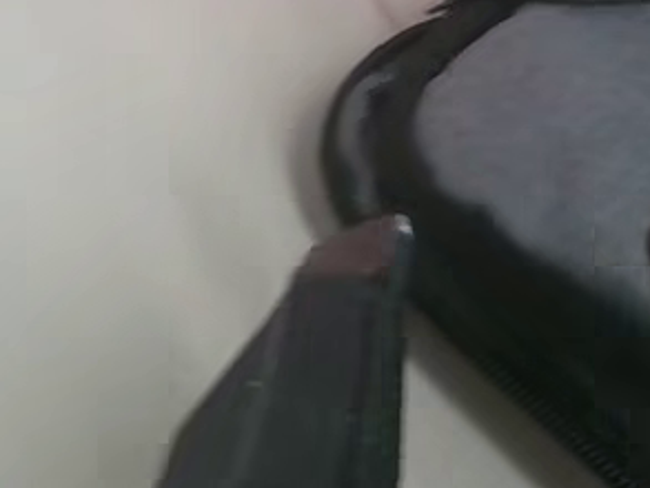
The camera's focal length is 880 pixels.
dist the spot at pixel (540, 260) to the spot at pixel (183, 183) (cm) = 7
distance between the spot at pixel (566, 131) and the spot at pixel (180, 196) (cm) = 7
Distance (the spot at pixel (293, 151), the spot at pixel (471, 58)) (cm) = 4
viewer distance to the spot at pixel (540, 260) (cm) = 14
